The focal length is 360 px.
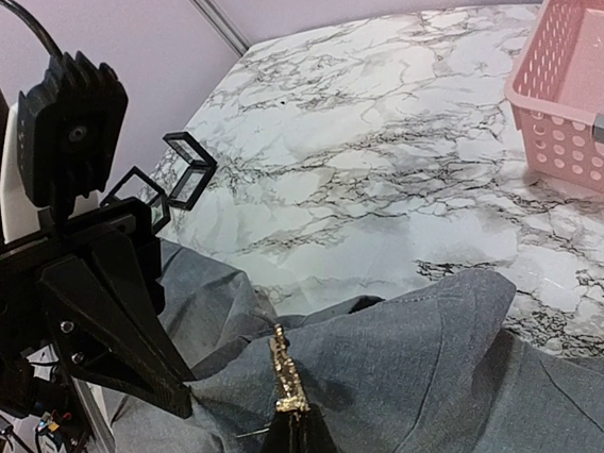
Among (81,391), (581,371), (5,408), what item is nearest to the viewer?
(581,371)

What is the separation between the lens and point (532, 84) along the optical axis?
217 mm

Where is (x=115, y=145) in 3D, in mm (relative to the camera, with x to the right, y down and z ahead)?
(-71, -31, 124)

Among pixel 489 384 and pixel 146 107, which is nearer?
pixel 489 384

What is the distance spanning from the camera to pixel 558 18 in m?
0.233

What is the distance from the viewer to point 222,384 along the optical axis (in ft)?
0.403

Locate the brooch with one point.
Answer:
(288,376)

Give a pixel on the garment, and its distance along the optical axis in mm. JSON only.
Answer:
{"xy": [451, 372], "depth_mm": 141}

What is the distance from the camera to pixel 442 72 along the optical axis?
1.188ft

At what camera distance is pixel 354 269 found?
29.6 cm

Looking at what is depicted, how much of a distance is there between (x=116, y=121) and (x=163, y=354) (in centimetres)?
8.7

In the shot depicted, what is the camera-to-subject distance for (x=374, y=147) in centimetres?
35.9

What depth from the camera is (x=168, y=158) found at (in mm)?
636

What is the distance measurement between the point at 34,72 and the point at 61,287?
58.8 cm

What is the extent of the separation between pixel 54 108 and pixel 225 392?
114 mm

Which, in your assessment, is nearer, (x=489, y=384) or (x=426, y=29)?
(x=489, y=384)

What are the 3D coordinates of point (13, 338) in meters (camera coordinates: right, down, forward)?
(-0.133, 0.051, 0.125)

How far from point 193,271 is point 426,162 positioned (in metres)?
0.232

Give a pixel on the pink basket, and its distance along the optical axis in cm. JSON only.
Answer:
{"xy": [568, 149], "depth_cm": 19.5}

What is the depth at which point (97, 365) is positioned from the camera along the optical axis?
0.453 ft
